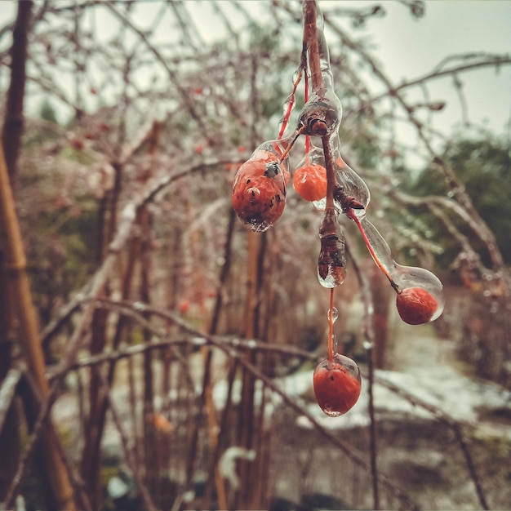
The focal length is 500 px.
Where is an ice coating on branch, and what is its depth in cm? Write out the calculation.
Pixel: (331, 252)
Opposite edges: (331, 209), (331, 286)
Span in the image = 286 - 209 = 77 px
Real span: about 1.4 cm
Depth = focal length * real span / span in the image = 500 * 1.4 / 77 = 9.1 cm
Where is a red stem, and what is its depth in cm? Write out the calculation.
Pixel: (371, 250)
Opposite edges: (348, 210), (397, 292)
Span in the image = sqrt((397 - 348)^2 + (292 - 210)^2) = 96 px
Real span: about 1.8 cm
Depth = focal length * real span / span in the image = 500 * 1.8 / 96 = 9.4 cm
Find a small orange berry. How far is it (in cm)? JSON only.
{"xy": [415, 305], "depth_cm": 10.4}
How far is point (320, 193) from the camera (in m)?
0.111
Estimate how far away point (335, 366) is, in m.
0.105
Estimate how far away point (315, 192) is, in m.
0.111
